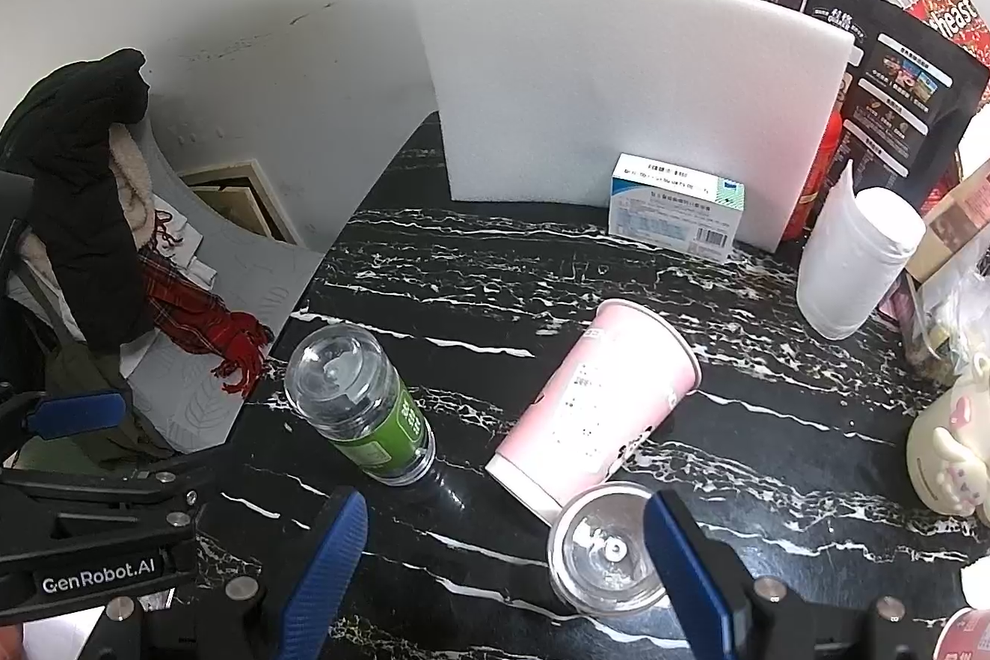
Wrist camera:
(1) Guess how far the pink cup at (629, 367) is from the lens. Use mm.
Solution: about 276mm
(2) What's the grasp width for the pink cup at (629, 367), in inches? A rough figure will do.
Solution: about 3in
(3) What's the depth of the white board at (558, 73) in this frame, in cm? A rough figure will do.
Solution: about 34cm
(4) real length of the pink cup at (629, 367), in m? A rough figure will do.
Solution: about 0.14m
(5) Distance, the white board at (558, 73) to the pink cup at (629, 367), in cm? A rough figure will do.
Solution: about 27cm
